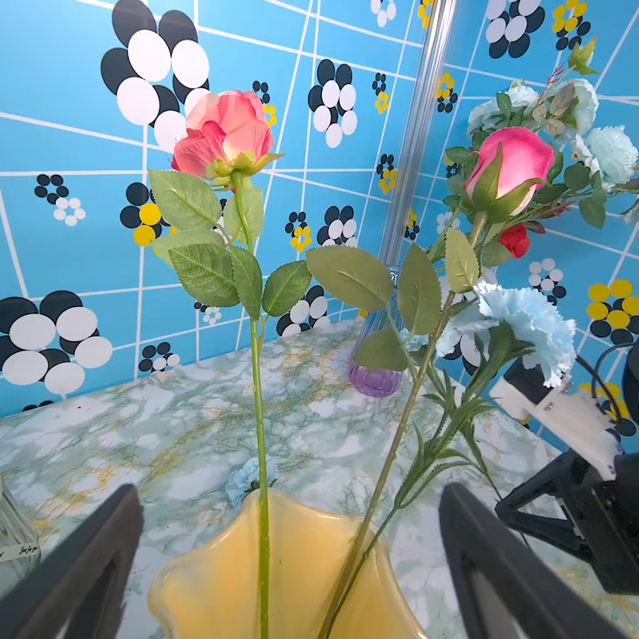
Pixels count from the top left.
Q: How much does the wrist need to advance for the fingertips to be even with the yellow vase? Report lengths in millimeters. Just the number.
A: 45
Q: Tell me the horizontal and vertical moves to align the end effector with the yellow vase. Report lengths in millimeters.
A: left 45, down 145
